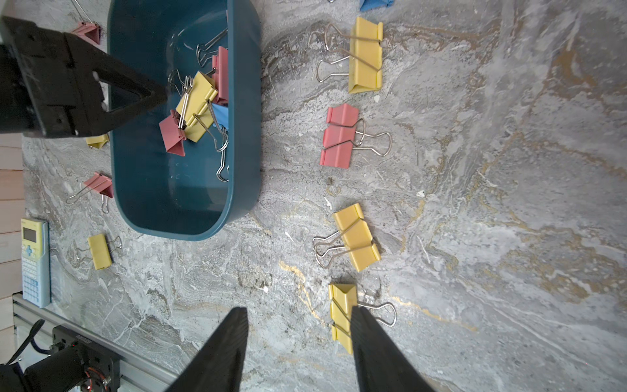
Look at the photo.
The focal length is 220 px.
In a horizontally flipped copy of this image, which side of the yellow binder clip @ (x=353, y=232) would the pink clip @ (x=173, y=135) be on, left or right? Right.
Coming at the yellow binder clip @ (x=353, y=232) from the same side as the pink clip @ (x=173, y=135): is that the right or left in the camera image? Left.
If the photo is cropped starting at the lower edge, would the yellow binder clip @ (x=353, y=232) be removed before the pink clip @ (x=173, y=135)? Yes.
